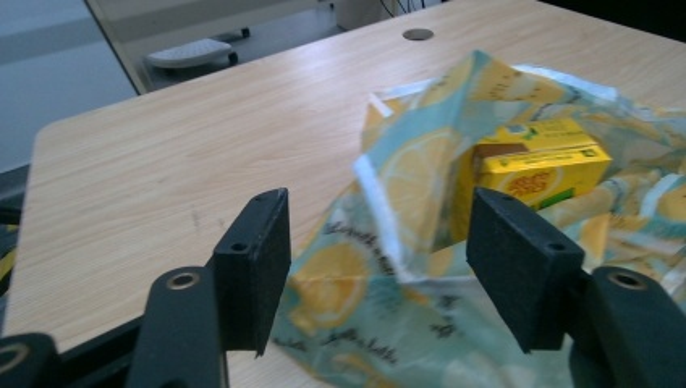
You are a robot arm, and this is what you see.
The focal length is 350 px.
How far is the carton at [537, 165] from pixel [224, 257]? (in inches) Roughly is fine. The distance from the carton at [537, 165] to pixel [224, 257] is 7 inches.
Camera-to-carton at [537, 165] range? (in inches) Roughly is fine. The distance between the camera and the carton at [537, 165] comes out to 7 inches.
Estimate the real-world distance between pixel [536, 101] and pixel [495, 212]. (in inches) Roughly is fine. From pixel [536, 101] to pixel [495, 212] it is 6 inches.
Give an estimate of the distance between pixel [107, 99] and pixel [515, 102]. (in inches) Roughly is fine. A string stretched from pixel [107, 99] to pixel [515, 102] would measure 57 inches.
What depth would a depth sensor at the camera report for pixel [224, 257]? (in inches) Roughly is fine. The depth at pixel [224, 257] is 3 inches.
